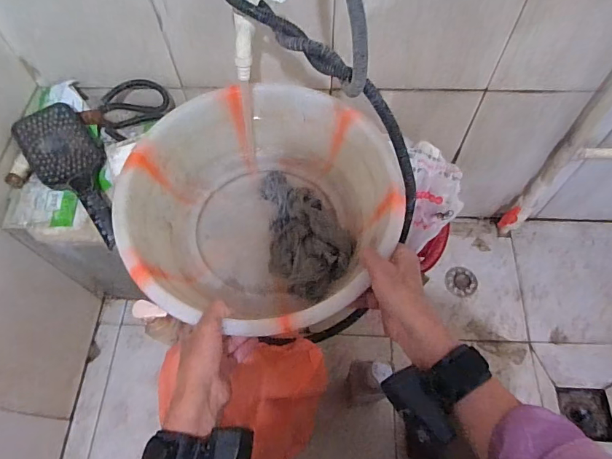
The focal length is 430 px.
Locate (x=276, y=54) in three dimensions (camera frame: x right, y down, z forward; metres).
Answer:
(-0.044, -0.261, 0.636)

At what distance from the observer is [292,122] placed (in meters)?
0.631

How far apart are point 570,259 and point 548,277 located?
0.233ft

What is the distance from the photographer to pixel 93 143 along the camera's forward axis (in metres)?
0.650

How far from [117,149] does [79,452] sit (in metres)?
0.556

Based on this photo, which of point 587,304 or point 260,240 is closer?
point 260,240

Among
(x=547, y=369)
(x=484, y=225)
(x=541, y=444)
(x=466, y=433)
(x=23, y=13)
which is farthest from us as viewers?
(x=484, y=225)

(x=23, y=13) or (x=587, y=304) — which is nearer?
(x=23, y=13)

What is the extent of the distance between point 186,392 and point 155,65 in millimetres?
501

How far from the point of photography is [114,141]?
0.679m

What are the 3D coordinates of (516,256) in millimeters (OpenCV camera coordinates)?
(470, 61, 953)

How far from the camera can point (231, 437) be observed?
0.350 m

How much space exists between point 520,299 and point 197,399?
77.0cm

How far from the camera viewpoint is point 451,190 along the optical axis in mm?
666

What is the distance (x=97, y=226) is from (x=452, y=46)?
56.5 centimetres

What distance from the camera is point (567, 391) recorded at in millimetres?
860

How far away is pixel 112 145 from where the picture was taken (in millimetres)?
673

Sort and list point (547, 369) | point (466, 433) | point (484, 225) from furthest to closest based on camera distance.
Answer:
1. point (484, 225)
2. point (547, 369)
3. point (466, 433)

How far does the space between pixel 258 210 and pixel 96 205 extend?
0.771ft

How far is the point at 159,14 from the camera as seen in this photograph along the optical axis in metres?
0.585

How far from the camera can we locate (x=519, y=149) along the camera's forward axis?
0.802 meters

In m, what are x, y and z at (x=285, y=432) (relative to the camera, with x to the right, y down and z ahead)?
(-0.029, 0.285, 0.594)
